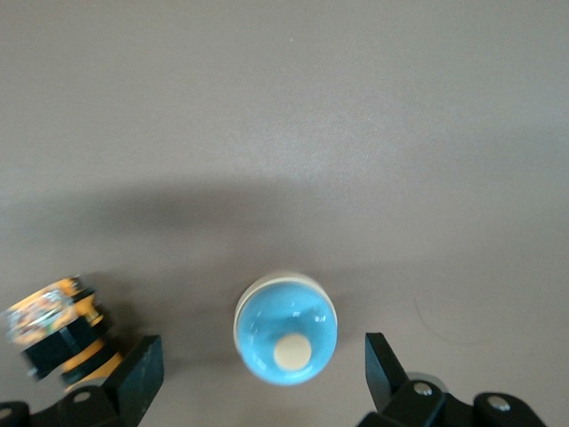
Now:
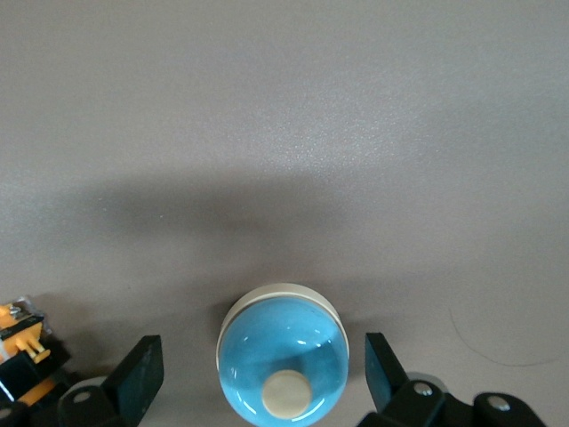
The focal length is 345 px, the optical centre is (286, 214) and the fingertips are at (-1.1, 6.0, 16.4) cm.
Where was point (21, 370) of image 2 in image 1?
[81, 330]
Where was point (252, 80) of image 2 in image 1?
[274, 113]
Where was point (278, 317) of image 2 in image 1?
[285, 296]
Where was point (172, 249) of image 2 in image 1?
[201, 242]
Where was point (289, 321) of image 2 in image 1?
[294, 299]
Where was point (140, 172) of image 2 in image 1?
[180, 179]
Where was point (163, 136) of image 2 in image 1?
[200, 151]
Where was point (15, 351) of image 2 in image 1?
[77, 316]
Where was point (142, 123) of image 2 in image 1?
[185, 140]
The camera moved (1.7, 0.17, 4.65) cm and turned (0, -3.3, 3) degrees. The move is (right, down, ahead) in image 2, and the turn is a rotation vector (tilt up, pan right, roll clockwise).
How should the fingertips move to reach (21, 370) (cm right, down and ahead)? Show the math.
Match in image 1: (81, 330)
Lens distortion: small
Corrected for the turn = (81, 330) rotated by (0, 3.3, -3) degrees = (113, 336)
Disparity in x = 113 − 21 = 92 px
Pixels from centre = 113 − 286 = -173 px
Depth = (focal length × move right − pixels from centre × move ahead) / disparity = (345 × 1.7 − (-173) × 4.65) / 92 = (586.5 − (-804.45)) / 92 = 1390.95 / 92 = 15.1 cm
Right of the camera = (x − centre x) × depth / focal length = (21 − 286) × 15.1 / 345 = -11.6 cm
Down from the camera = (y − centre y) × depth / focal length = (370 − 214) × 15.1 / 345 = 6.8 cm
From the fingertips = (right, down, depth) − fingertips = (-11.6, 6.8, 15.1) − (-1.1, 6.0, 16.4) = (-10.5, 0.8, -1.3) cm
Between the fingers? no
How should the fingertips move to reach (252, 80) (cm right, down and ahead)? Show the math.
Match in image 1: (274, 113)
Lens distortion: small
Corrected for the turn = (274, 113) rotated by (0, 3.3, -3) degrees = (289, 113)
Disparity in x = 289 − 252 = 37 px
Pixels from centre = 289 − 286 = 3 px
Depth = (focal length × move right − pixels from centre × move ahead) / disparity = (345 × 1.7 − 3 × 4.65) / 37 = (586.5 − 13.95) / 37 = 572.55 / 37 = 15.5 cm
Right of the camera = (x − centre x) × depth / focal length = (252 − 286) × 15.5 / 345 = -1.5 cm
Down from the camera = (y − centre y) × depth / focal length = (80 − 214) × 15.5 / 345 = -6.0 cm
From the fingertips = (right, down, depth) − fingertips = (-1.5, -6.0, 15.5) − (-1.1, 6.0, 16.4) = (-0.4, -12.0, -0.9) cm
Between the fingers? no
